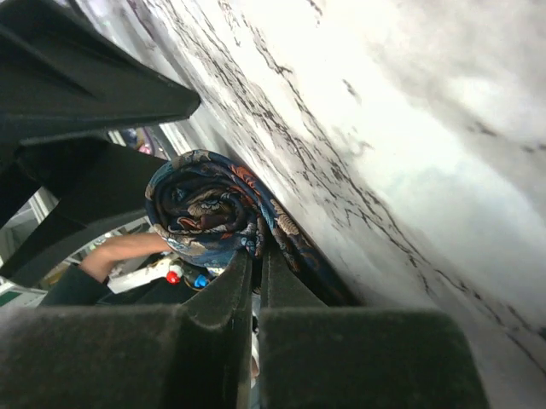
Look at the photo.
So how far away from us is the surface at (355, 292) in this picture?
107mm
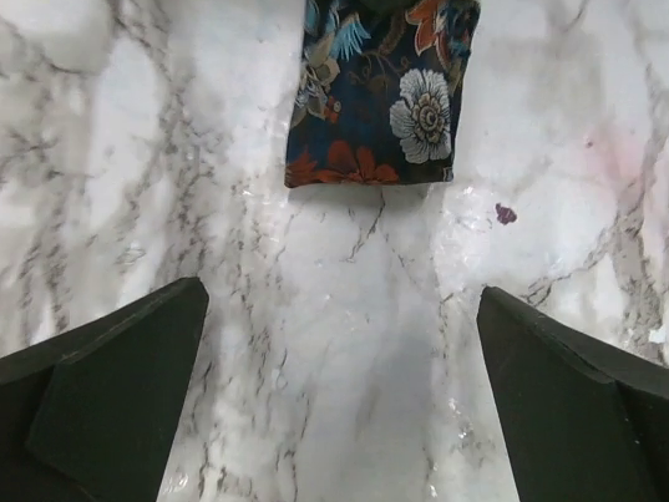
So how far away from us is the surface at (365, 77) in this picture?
150mm
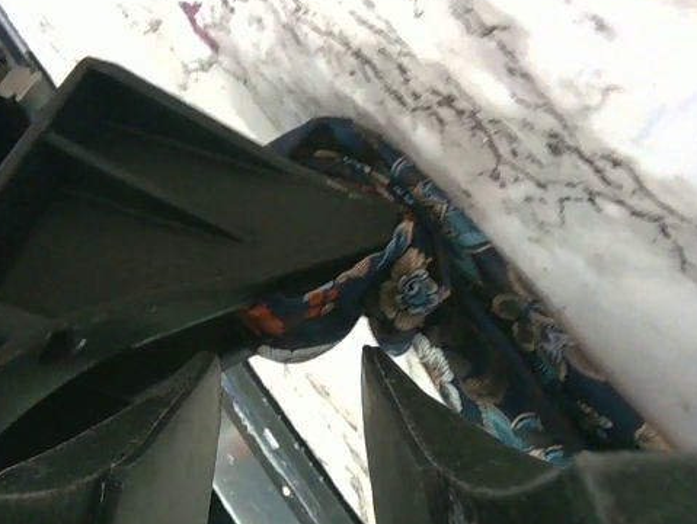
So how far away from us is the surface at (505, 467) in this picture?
72mm
